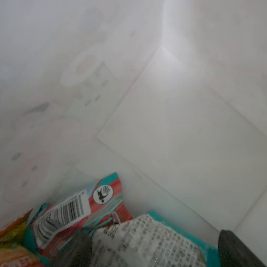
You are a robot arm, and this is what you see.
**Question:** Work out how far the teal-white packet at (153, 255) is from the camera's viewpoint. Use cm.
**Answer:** Depth: 8.8cm.

